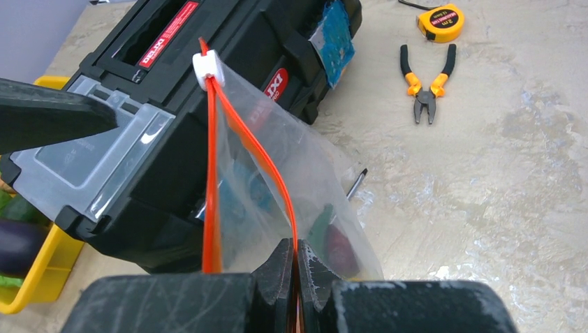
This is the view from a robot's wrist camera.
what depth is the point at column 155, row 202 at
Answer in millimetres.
249 mm

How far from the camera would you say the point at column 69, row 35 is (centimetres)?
75.0 cm

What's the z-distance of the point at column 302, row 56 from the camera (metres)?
0.319 m

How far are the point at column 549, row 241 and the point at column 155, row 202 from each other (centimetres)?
40.1 cm

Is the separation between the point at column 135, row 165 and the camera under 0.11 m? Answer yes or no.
no

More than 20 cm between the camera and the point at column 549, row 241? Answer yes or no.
yes

